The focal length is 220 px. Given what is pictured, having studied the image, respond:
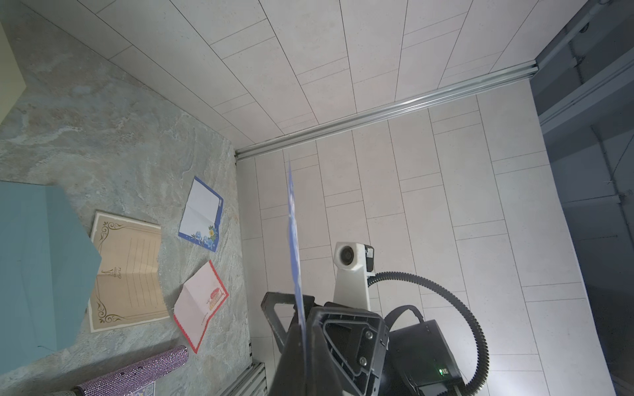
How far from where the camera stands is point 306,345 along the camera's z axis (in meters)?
0.079

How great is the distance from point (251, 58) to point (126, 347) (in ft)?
1.864

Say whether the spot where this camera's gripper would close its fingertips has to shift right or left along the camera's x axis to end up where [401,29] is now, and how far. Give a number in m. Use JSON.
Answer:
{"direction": "right", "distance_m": 0.189}

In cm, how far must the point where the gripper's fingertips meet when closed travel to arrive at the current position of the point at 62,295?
42.1

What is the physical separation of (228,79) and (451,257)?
2.400 ft

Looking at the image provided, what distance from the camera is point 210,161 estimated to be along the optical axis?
26.11 inches

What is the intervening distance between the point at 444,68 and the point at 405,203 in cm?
34.4

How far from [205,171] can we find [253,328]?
532mm

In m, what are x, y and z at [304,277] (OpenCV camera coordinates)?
(-0.012, 0.219, 0.751)

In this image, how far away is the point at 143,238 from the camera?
0.440 metres

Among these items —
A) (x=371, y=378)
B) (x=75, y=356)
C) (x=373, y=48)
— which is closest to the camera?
(x=371, y=378)

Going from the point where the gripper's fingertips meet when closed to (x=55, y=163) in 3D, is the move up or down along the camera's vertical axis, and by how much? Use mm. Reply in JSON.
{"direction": "up", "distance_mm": 115}

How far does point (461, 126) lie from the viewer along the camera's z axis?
64.8 cm

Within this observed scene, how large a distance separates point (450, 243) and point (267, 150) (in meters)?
0.653

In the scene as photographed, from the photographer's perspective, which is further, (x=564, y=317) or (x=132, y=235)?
(x=564, y=317)

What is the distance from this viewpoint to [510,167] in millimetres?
605

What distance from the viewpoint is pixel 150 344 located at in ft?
1.393

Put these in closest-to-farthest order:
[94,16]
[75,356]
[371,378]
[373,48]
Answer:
[371,378]
[75,356]
[94,16]
[373,48]

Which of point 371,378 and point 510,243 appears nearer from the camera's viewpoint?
point 371,378

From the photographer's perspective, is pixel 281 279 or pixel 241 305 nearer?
pixel 241 305

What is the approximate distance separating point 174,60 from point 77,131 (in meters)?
0.214

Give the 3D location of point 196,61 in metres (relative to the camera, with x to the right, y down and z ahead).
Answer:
(-0.231, -0.286, 0.459)

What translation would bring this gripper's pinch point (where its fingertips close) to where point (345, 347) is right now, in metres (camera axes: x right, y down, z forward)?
(0.032, 0.061, 0.094)

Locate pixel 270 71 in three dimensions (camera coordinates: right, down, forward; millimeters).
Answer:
(-85, -293, 506)

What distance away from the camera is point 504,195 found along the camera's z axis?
0.605 meters

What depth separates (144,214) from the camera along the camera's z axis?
0.452 m

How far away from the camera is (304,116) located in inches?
27.00
